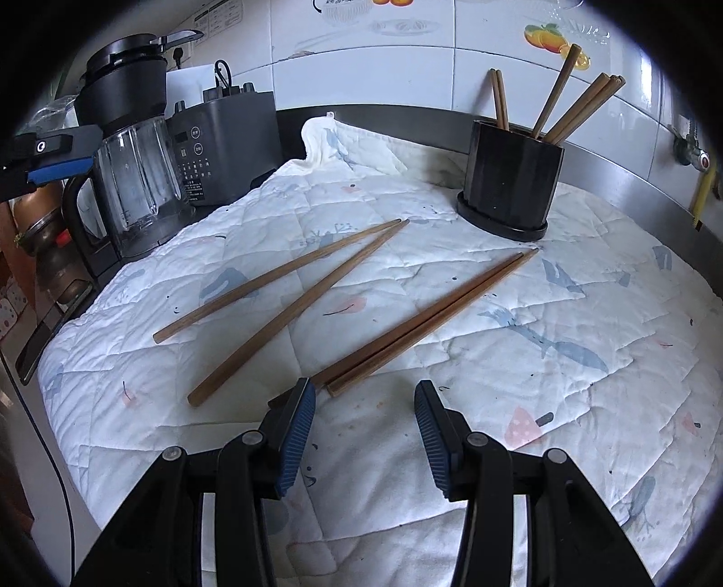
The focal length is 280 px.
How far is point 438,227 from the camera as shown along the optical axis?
0.845 ft

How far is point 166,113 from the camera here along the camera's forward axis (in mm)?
273

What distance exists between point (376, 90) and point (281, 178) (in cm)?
20.8

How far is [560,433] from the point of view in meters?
0.107

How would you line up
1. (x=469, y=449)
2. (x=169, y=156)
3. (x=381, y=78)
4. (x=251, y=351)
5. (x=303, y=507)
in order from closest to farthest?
1. (x=469, y=449)
2. (x=303, y=507)
3. (x=251, y=351)
4. (x=169, y=156)
5. (x=381, y=78)

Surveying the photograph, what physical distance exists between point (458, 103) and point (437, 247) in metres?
0.265

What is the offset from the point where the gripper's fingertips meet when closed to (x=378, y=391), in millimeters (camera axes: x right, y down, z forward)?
(6, 3, 5)

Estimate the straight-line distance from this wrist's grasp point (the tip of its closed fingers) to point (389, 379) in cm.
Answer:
1.6

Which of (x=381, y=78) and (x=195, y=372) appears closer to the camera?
(x=195, y=372)

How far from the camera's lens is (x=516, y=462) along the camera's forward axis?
65 millimetres

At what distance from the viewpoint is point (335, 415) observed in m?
0.124

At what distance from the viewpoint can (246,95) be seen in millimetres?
271

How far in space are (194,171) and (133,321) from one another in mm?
250

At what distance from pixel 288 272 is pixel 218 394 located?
10.6cm

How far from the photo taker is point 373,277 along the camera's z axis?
19.9 centimetres

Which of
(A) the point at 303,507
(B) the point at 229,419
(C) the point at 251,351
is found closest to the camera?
(A) the point at 303,507

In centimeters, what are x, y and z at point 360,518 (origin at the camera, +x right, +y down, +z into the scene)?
(-0.1, 8.4, 8.9)

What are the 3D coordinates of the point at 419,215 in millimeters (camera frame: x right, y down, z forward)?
(59, -102, 276)

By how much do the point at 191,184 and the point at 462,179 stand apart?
0.391 m

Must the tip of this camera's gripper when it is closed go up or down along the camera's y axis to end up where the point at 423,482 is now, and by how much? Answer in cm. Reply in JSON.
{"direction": "down", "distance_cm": 3.7}

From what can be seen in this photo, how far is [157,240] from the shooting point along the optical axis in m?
0.276

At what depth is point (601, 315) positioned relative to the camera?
168 mm

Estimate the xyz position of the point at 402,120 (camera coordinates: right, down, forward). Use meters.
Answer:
(0.057, -0.278, 0.331)

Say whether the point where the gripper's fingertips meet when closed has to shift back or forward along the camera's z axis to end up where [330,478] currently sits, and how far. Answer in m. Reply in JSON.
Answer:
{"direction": "back", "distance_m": 0.027}

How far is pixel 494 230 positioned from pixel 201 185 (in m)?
0.382

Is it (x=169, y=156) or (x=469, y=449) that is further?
(x=169, y=156)

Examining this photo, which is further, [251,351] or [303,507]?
[251,351]
